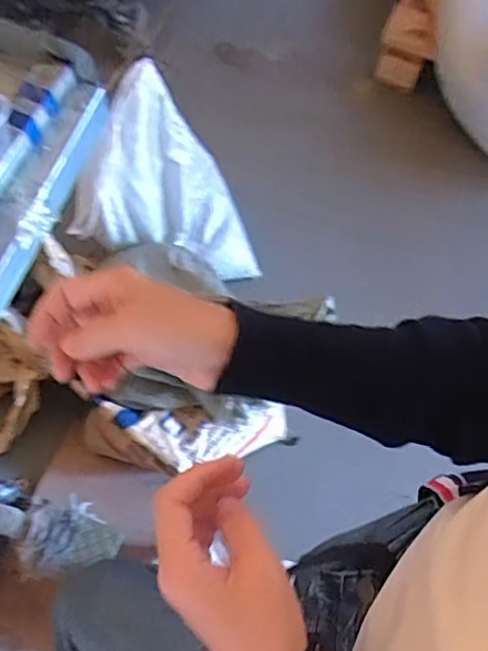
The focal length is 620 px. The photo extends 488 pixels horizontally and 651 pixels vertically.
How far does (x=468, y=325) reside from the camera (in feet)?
1.27

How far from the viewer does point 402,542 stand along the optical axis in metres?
0.41

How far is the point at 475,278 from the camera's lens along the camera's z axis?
2067mm

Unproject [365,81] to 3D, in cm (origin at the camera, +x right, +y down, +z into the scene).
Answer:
(29.9, -57.2, 176.5)

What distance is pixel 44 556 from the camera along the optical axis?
110.6cm

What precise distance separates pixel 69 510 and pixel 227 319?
3.081 ft

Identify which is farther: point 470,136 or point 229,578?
point 470,136

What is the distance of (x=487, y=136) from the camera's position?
167.5 cm

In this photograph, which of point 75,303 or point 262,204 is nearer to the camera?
point 75,303

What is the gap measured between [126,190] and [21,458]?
0.60 metres

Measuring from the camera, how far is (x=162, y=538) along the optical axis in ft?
0.89

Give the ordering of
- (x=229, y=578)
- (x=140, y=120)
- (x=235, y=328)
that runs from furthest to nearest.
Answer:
(x=140, y=120) → (x=235, y=328) → (x=229, y=578)

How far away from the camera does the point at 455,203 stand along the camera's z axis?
6.253ft

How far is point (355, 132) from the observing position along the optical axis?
179.6 centimetres

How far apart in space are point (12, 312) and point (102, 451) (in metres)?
0.34

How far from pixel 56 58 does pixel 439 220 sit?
1514 millimetres

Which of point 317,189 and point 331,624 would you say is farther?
point 317,189

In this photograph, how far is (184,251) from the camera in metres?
1.37

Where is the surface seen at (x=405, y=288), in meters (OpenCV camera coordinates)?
(0.533, -0.094, 2.169)

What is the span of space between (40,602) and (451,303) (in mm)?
1596

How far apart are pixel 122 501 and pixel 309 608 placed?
2.997ft

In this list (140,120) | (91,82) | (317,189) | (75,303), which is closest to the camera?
(75,303)

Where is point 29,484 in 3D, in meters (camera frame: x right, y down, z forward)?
(-0.474, 0.351, 1.311)
